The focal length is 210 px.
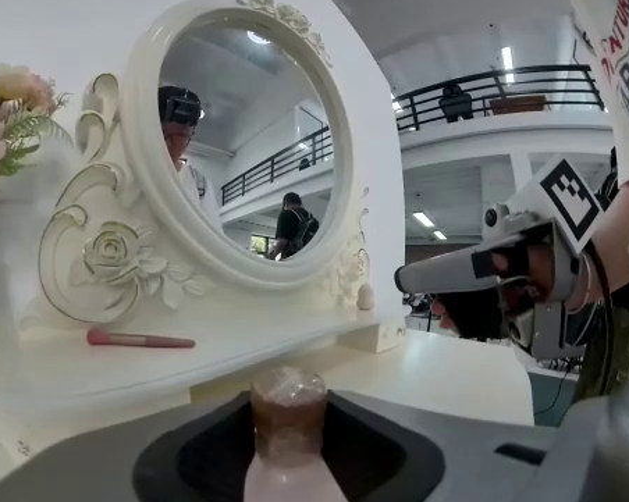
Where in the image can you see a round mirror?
(252,145)

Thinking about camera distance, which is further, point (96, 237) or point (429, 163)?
point (429, 163)

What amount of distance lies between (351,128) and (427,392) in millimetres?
642

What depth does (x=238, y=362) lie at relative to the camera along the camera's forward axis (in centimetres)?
16.6

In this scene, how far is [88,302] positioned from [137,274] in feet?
0.21

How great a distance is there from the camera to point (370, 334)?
1.432ft

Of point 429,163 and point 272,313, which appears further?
point 429,163

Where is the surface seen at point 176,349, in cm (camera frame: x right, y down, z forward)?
(-13.5, 9.4, 16.3)

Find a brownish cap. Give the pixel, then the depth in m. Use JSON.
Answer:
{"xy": [290, 415], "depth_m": 0.069}

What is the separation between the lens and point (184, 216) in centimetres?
23.6

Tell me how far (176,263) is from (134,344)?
11.5 cm

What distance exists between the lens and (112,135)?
17.3 cm

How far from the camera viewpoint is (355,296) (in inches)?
21.43

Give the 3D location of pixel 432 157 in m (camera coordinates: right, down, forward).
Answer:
(1.590, -1.286, 2.693)

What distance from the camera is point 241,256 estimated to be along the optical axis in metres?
0.30

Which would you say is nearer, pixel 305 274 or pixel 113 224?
pixel 113 224

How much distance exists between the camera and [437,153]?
2634 millimetres

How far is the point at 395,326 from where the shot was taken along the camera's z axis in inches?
18.67

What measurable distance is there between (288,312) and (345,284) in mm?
193
